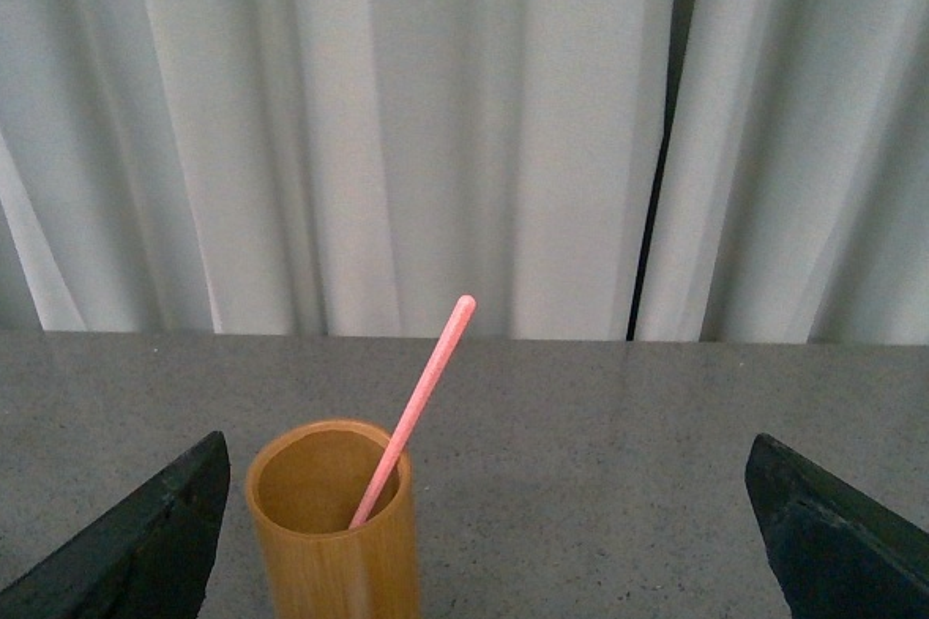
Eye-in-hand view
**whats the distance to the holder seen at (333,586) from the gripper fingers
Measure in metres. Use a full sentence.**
The holder seen at (333,586) lies roughly 0.222 metres from the fingertips.

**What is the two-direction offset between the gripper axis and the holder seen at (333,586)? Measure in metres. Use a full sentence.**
To line the gripper up with the holder seen at (333,586) in its own frame, it should move 0.050 metres to the left and 0.186 metres down.

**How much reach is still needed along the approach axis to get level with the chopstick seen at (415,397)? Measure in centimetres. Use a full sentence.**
Depth-wise, along the approach, the chopstick seen at (415,397) lies in front of the fingers by 17.0 centimetres.

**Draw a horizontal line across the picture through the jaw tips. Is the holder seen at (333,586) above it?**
No.

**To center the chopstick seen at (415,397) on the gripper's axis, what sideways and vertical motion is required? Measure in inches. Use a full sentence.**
To center the chopstick seen at (415,397) on the tool axis, the gripper moves 0.5 inches to the left and 4.8 inches down.

